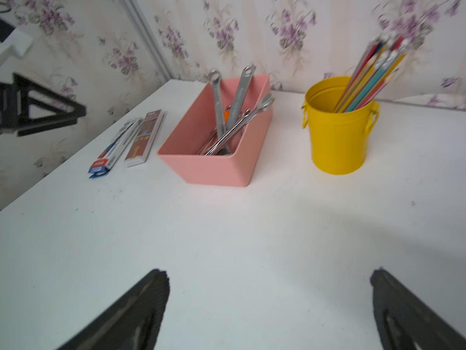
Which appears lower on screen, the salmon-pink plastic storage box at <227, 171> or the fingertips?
the fingertips
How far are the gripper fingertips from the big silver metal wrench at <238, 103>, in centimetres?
40.9 centimetres
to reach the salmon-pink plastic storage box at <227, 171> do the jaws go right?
no
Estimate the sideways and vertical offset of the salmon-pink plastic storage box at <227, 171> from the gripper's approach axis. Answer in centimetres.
left 6.1 centimetres and down 8.8 centimetres
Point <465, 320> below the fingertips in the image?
yes
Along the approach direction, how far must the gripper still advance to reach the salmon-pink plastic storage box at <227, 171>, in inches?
9.9 inches
